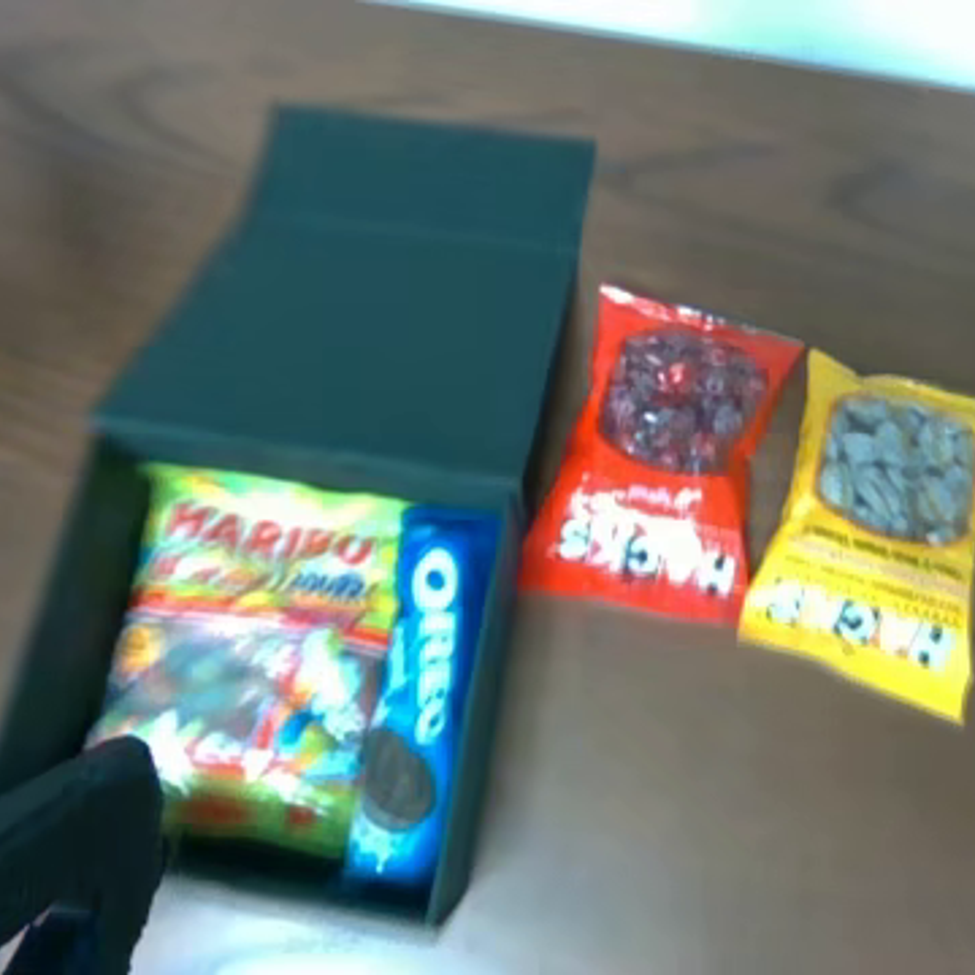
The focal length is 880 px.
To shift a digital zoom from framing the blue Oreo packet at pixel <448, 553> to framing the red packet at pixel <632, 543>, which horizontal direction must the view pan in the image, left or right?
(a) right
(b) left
(a) right
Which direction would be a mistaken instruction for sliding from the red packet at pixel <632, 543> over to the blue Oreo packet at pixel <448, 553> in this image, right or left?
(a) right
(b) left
(a) right
